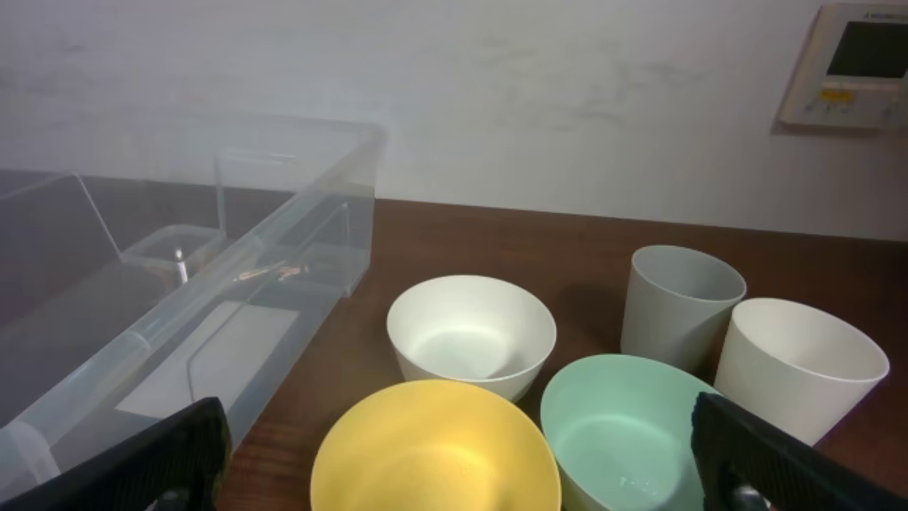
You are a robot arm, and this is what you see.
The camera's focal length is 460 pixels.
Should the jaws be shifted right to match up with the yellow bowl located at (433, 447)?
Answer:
No
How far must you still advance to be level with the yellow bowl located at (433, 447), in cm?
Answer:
The along-axis distance from the fingertips to the yellow bowl located at (433, 447) works out to 13.3 centimetres.
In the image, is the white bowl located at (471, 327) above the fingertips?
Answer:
Yes.
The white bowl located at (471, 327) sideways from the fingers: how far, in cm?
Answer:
Lining my fingers up with the white bowl located at (471, 327) takes a sideways move of 1.6 centimetres to the right.
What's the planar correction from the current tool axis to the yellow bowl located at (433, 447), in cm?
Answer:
Aligning the claw with the yellow bowl located at (433, 447) in the gripper frame takes 1.1 centimetres to the left and 15.2 centimetres down.
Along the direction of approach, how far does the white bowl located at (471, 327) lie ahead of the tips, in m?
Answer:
Projected onto the approach axis, the distance from the fingertips to the white bowl located at (471, 327) comes to 0.249 metres.
